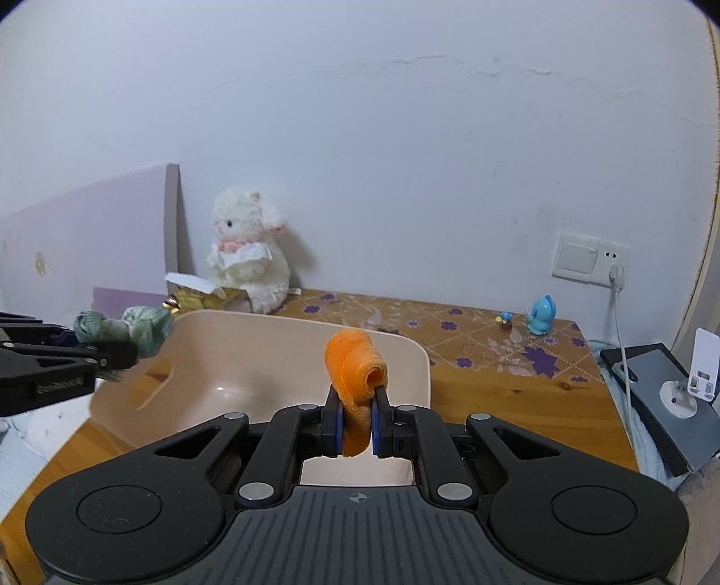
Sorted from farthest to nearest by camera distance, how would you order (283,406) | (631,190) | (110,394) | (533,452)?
(631,190) > (283,406) > (110,394) > (533,452)

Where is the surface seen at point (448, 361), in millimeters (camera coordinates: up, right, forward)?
(-66, 133, 483)

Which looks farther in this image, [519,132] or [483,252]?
[483,252]

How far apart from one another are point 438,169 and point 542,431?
43.8 centimetres

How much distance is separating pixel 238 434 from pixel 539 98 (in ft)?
2.02

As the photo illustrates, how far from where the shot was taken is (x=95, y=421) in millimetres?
211

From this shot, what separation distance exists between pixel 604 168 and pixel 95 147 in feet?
3.97

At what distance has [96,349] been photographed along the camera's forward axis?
0.17 meters

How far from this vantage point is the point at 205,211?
66.3 cm

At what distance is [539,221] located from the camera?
1.706 ft

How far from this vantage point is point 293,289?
2.244 ft

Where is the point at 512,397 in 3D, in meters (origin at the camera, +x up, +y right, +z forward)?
(-0.109, 0.207, 0.410)

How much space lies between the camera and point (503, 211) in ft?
1.74

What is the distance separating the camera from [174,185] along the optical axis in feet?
2.05

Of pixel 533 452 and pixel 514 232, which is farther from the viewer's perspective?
pixel 514 232

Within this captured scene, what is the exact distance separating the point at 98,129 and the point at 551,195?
3.627 feet

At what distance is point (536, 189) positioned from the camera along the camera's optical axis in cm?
49.5

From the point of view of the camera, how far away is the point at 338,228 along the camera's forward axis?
0.62 m

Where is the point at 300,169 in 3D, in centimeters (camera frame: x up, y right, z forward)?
(27.4, -11.0, 57.8)

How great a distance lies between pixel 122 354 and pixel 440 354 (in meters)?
0.42

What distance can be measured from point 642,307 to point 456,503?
75.4cm

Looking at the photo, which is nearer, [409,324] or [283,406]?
[283,406]

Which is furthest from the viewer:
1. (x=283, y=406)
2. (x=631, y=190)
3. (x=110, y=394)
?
(x=631, y=190)
